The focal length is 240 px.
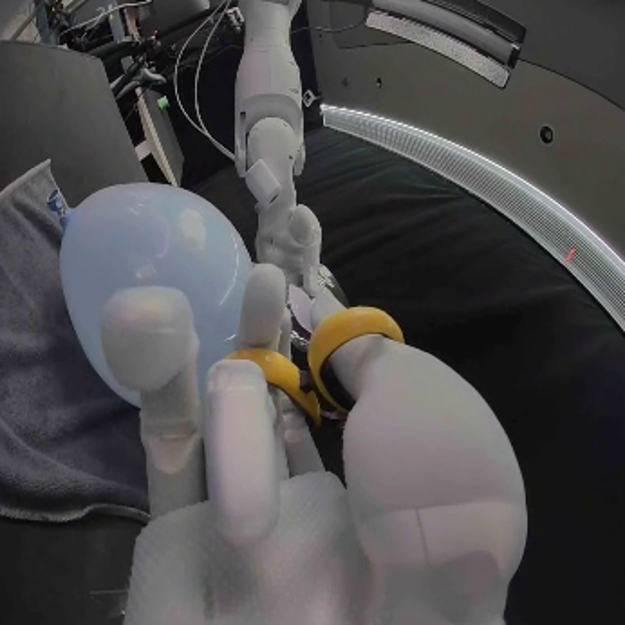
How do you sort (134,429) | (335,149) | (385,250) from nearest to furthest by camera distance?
(134,429)
(385,250)
(335,149)

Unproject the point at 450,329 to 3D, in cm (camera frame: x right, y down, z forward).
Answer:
(54.3, 4.1, 86.6)

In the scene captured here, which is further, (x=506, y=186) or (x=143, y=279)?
(x=506, y=186)

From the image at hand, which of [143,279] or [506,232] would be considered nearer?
[143,279]

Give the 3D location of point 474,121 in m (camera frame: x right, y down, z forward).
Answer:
(0.950, -0.986, 1.152)

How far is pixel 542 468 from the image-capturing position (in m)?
0.50

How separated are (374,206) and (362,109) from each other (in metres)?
1.12

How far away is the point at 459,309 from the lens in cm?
91.1

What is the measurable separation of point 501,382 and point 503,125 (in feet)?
3.89

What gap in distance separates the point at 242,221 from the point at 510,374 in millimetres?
1617

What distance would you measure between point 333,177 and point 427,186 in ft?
2.15

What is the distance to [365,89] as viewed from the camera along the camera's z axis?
1798mm

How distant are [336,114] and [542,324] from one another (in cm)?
232.4

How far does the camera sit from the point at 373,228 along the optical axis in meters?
1.28

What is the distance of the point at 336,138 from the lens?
2208 millimetres

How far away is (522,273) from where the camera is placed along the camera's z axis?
95.7cm

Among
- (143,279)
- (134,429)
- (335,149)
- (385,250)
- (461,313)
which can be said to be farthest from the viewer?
(335,149)

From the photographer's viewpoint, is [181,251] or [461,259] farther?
[461,259]

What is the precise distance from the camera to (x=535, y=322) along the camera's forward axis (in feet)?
2.62

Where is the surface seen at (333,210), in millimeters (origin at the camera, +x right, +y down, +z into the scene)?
(118, -494, 1435)

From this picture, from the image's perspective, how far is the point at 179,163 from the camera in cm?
187.3

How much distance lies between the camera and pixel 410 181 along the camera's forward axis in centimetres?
152.7

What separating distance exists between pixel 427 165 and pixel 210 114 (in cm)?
200.3
